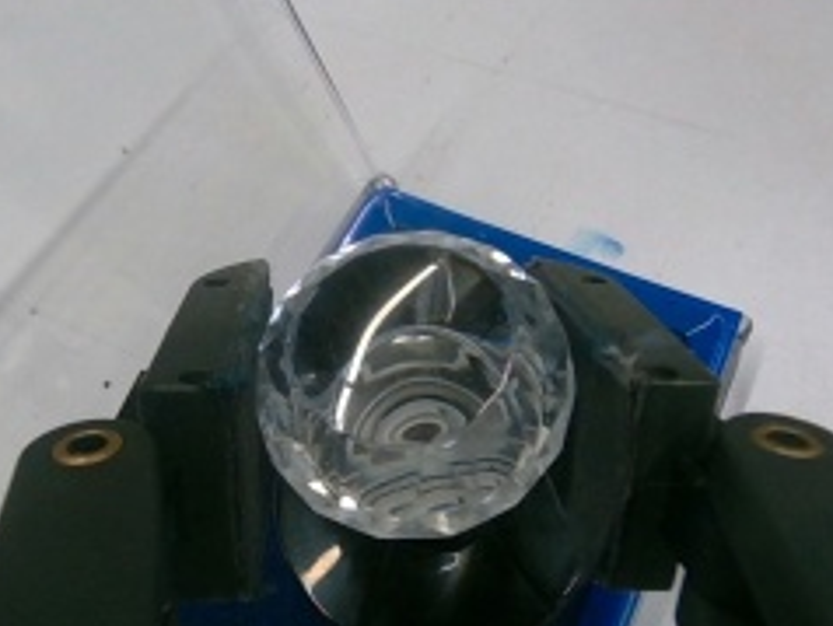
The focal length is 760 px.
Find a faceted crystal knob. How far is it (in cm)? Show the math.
Position in the image: (414, 365)
Opposite edges: (416, 232), (416, 536)
Apparent span = 536 - 232 = 304 px
Real span: about 4.0 cm
Depth = focal length * real span / apparent span = 760 * 4.0 / 304 = 10.0 cm
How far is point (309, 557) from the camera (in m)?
0.111
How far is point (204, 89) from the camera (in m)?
0.216
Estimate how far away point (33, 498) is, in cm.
6.9
